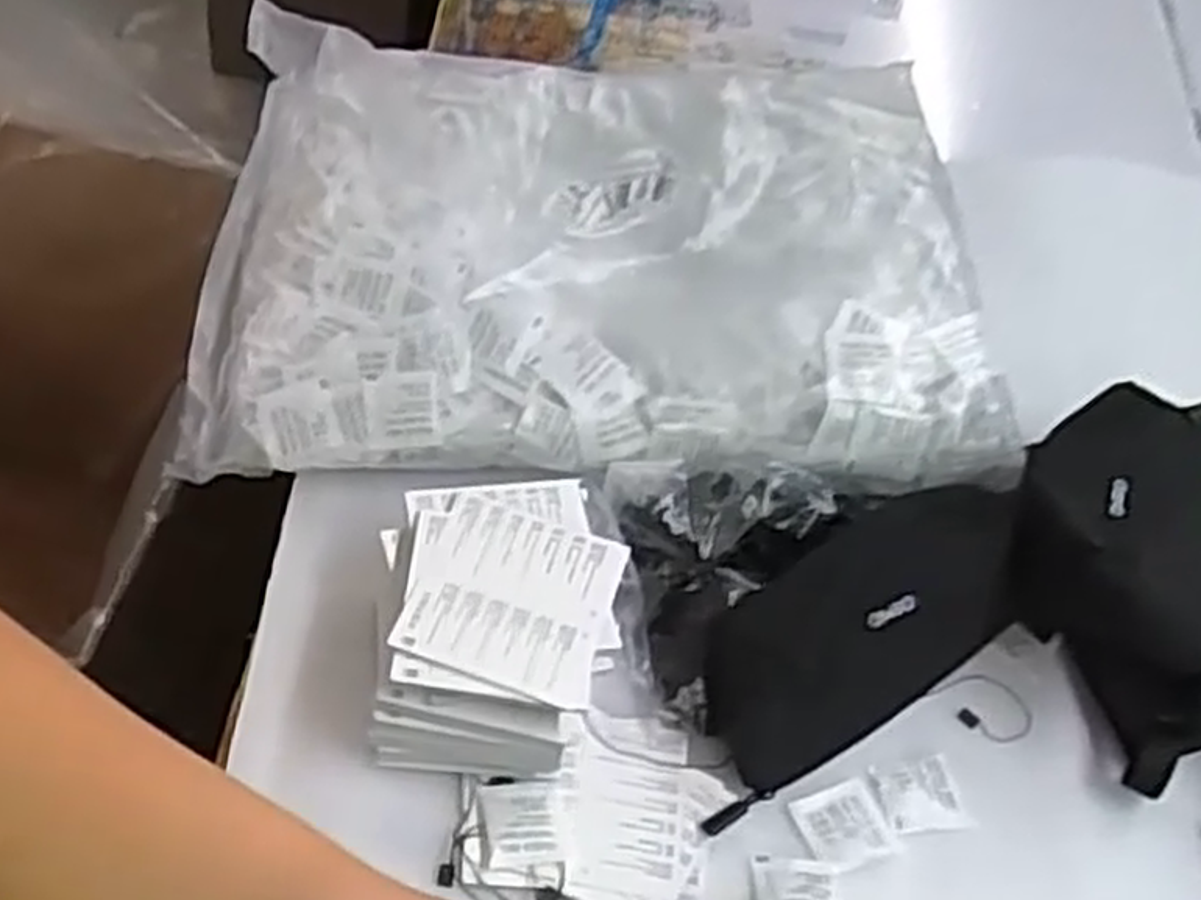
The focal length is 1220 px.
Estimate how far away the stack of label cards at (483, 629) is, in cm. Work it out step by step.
Endpoints: (498, 484), (498, 780)
True span ≈ 14.6 cm
Span in pixels = 780 − 484 = 296 px
Depth = focal length × true span / span in pixels = 1220 × 14.6 / 296 = 60.2 cm
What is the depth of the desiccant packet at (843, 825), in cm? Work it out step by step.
Endpoints: (803, 843), (883, 812)
True span ≈ 4.1 cm
Span in pixels = √((883 − 803)² + (843 − 812)²) = 86 px
Depth = focal length × true span / span in pixels = 1220 × 4.1 / 86 = 58.2 cm
